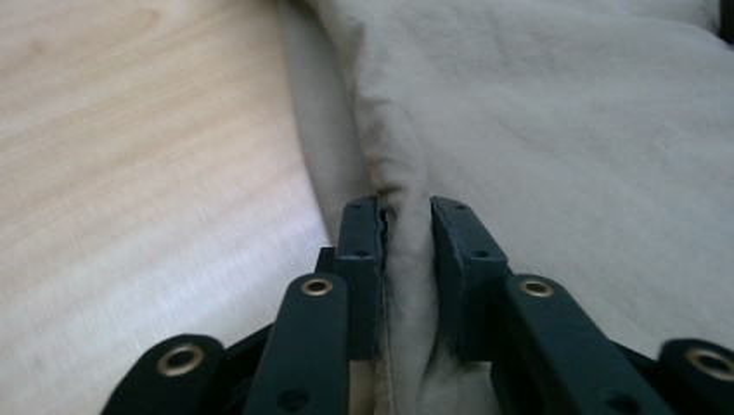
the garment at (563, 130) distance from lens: 12.5 centimetres
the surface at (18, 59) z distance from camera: 13.8 centimetres
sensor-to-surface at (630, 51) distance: 15.3 centimetres
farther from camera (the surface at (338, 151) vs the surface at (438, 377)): the surface at (338, 151)
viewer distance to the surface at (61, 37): 14.5 centimetres
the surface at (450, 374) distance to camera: 8.4 centimetres
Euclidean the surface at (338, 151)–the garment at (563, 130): 7.6 centimetres
